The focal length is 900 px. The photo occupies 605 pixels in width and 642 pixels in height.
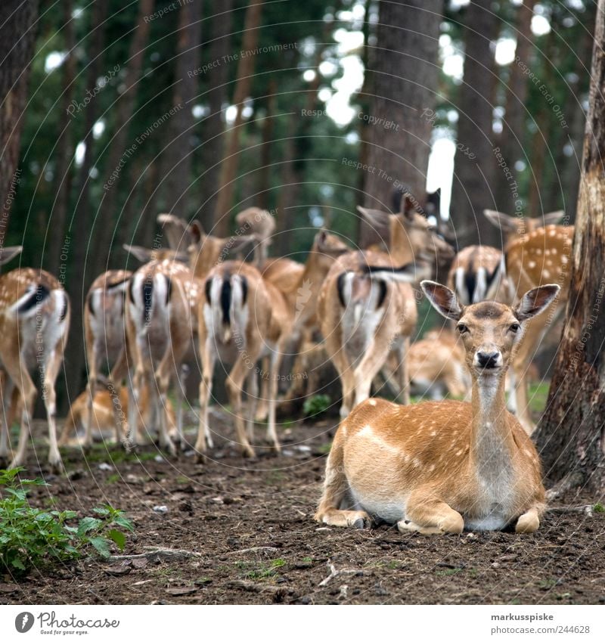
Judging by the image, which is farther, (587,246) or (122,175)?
(122,175)

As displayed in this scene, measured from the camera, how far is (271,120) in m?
25.7

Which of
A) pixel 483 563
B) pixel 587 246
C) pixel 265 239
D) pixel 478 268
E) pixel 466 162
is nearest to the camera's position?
pixel 483 563

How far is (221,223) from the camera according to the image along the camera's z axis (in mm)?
17719

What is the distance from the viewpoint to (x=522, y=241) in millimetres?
9938

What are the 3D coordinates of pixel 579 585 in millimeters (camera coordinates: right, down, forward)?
(1325, 1265, 4293)

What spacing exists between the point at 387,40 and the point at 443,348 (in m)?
7.10

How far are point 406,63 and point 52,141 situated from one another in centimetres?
1358

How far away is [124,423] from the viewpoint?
37.4 feet

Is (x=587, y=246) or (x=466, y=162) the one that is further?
(x=466, y=162)

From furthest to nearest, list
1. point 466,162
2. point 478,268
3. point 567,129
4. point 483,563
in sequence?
point 567,129
point 466,162
point 478,268
point 483,563

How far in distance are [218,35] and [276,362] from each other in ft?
31.1

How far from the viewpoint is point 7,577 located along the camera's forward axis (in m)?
5.06

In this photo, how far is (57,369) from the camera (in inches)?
360

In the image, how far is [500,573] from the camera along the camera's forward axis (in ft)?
14.5

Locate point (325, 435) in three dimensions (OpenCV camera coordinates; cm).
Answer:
(26, 128, 997)

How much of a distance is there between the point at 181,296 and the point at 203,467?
229cm

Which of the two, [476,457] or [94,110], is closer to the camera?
[476,457]

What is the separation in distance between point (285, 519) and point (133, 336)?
4746 millimetres

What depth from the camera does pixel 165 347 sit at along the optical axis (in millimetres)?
10469

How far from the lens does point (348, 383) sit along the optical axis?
9625 millimetres

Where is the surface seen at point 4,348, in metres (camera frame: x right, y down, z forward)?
(-2.99, 0.28, 9.03)

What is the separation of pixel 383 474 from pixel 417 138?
19.2 feet
